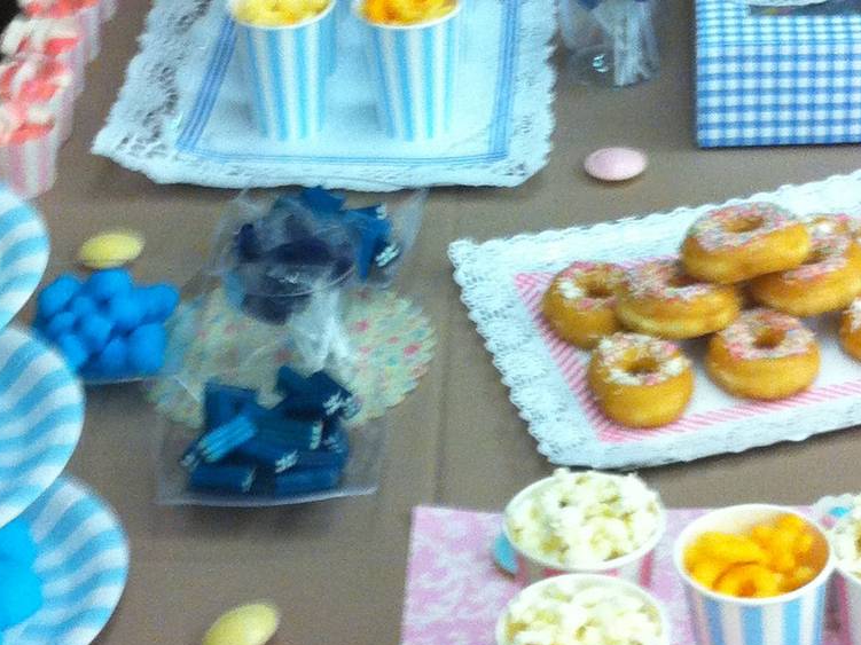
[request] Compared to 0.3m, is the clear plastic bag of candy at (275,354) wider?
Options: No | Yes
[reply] No
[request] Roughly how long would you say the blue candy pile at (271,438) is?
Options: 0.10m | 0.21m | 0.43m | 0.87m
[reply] 0.10m
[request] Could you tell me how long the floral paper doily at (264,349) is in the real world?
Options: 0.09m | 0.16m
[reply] 0.16m
